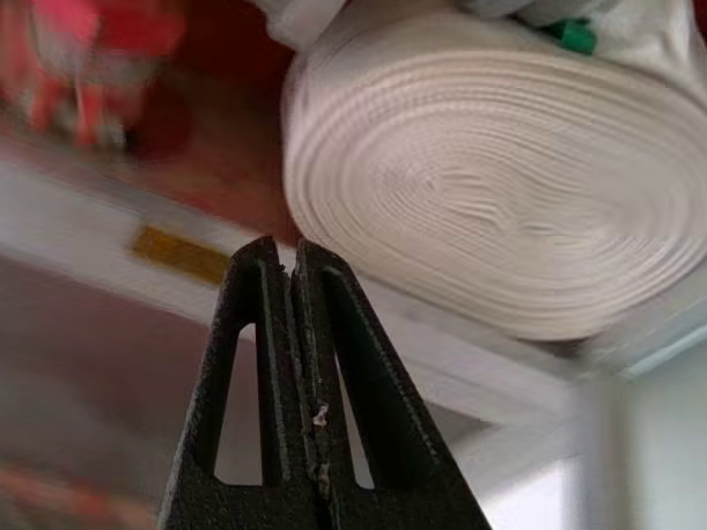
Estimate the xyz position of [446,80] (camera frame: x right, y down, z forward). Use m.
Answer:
(0.047, -0.098, 0.417)

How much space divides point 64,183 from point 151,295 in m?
0.101

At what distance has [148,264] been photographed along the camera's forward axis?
1.494 ft

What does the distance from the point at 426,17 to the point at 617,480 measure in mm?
303

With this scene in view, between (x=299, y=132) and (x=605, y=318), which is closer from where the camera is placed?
(x=299, y=132)

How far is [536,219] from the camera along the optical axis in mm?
495

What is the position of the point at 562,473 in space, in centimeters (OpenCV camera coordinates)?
(16.8, 17.2, 64.8)

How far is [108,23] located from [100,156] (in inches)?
3.27

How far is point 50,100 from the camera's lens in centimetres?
41.1

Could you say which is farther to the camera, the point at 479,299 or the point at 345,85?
the point at 479,299

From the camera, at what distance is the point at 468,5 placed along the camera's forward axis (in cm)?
41.8

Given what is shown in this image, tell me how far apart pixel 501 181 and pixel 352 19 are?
0.429ft

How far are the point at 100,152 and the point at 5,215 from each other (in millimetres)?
69

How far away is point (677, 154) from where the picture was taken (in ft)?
1.504

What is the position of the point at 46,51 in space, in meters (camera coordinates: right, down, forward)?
(-0.170, -0.119, 0.398)

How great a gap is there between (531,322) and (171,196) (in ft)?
0.882

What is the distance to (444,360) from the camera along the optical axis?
1.753 feet

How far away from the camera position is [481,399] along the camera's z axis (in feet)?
1.899

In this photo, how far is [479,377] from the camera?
555 millimetres

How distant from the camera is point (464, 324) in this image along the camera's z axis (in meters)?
0.527

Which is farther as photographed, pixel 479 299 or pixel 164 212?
pixel 479 299
